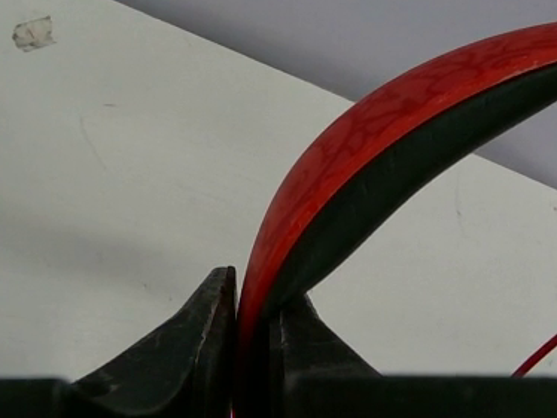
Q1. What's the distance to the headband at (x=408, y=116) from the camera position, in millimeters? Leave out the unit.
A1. 101

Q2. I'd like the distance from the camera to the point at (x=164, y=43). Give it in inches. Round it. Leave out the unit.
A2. 18

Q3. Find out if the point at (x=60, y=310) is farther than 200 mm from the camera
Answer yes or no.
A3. Yes

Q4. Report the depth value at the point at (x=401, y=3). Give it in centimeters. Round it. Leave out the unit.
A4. 40

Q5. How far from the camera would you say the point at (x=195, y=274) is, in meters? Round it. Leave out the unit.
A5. 0.41

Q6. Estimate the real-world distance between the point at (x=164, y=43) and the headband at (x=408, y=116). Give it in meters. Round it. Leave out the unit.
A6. 0.38

